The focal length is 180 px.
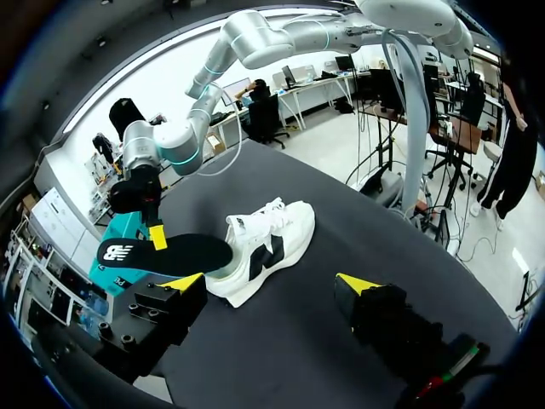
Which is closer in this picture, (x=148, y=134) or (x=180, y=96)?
(x=148, y=134)

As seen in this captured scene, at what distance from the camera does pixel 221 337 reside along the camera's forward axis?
0.289 meters

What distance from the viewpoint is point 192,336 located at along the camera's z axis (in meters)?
0.303

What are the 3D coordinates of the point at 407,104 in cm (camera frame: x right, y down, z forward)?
(51.6, -39.5, 44.4)

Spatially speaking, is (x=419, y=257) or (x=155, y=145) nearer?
(x=419, y=257)

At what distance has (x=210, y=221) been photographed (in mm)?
590

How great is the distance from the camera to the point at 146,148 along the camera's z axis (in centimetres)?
32.1

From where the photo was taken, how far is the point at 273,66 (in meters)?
2.707

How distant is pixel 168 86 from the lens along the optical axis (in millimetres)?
2158

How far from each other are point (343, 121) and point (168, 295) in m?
3.397

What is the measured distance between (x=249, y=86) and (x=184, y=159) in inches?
82.32

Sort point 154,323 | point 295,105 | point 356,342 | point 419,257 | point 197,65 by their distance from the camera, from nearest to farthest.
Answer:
point 154,323 < point 356,342 < point 419,257 < point 197,65 < point 295,105

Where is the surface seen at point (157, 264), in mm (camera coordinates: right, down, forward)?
(-181, 88, 234)

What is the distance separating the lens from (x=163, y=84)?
2.104 m

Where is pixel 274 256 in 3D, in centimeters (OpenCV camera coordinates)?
(0.7, 9.5, 34.7)

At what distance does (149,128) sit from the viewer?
1.143 ft

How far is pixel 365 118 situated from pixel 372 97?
3.740 feet

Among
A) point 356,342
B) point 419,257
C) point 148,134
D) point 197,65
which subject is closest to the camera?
point 356,342

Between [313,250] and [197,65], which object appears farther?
[197,65]

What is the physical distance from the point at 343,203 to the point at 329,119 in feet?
10.423

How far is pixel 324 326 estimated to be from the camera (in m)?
0.251

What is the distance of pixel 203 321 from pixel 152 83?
3.459 m

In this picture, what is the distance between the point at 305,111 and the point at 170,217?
3.757 meters
